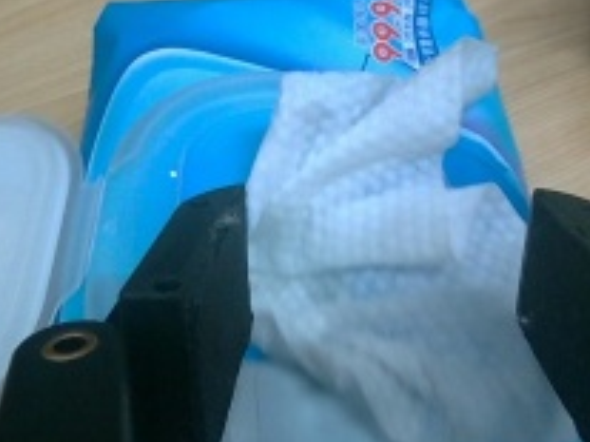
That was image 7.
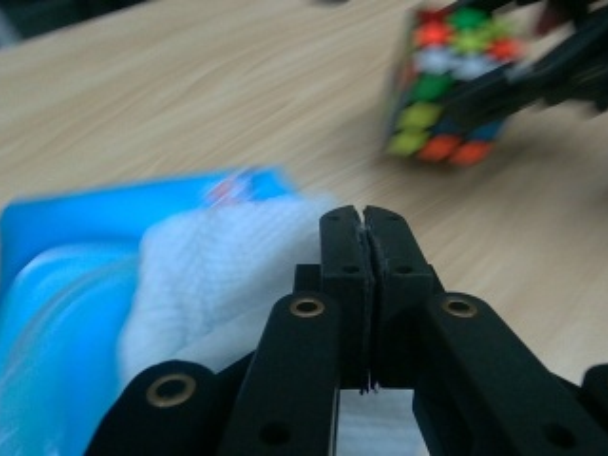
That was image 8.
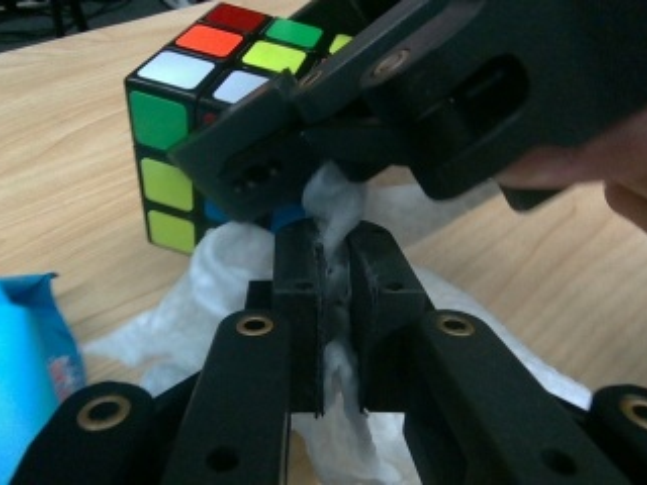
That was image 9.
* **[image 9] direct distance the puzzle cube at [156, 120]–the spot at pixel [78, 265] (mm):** 127
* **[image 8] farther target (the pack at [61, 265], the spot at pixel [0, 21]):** spot at pixel [0, 21]
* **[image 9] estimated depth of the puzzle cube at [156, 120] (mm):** 101
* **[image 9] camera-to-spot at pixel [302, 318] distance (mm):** 77
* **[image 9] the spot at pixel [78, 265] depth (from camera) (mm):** 195
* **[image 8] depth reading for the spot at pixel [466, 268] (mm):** 228
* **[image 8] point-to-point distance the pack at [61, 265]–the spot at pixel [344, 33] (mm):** 314
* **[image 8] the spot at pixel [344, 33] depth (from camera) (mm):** 367
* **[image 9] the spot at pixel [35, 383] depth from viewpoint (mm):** 111
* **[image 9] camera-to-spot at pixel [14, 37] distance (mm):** 1483
